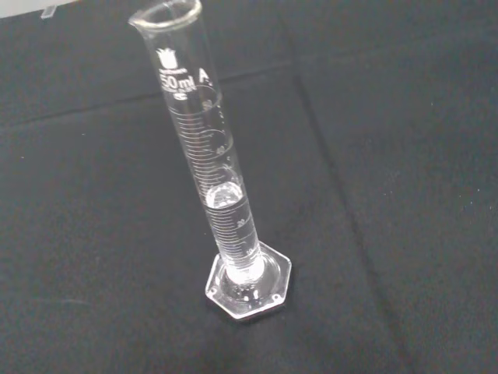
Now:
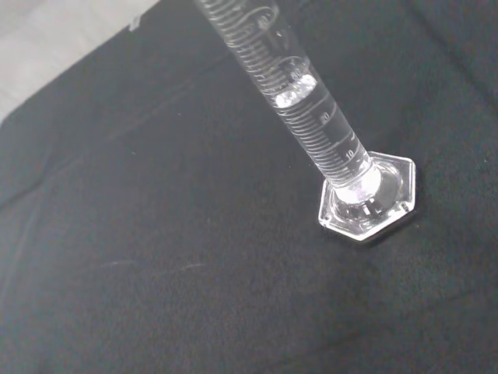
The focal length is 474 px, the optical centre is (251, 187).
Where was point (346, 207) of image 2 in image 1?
[231, 286]
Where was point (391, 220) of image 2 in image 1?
[264, 308]
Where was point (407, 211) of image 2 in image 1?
[278, 303]
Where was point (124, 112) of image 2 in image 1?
[17, 106]
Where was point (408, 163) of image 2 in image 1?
[286, 261]
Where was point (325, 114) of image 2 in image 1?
[242, 220]
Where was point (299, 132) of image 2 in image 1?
[218, 227]
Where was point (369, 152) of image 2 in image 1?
[259, 242]
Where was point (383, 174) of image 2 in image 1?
[266, 265]
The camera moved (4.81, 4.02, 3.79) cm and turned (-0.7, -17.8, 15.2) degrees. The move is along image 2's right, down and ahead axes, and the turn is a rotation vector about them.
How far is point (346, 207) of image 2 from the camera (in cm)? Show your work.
Match in image 1: (231, 286)
Lens distortion: small
With the camera's turn undone = (231, 286) rotated by (0.7, 17.8, -15.2) degrees = (407, 266)
Shift in x = 407 - 346 = 61 px
Pixels from centre = 407 - 251 = 156 px
Depth = (focal length * move right - pixels from centre * move ahead) / shift = (474 * 4.81 - 156 * 3.79) / 61 = (2279.94 - 591.24) / 61 = 1688.7 / 61 = 27.7 cm
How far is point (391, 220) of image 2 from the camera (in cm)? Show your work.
Match in image 1: (264, 308)
Lens distortion: small
With the camera's turn undone = (264, 308) rotated by (0.7, 17.8, -15.2) degrees = (449, 282)
Shift in y = 282 - 220 = 62 px
Pixels from centre = 282 - 187 = 95 px
Depth = (focal length * move down - pixels from centre * move ahead) / shift = (474 * 4.02 - 95 * 3.79) / 62 = (1905.48 - 360.05) / 62 = 1545.43 / 62 = 24.9 cm
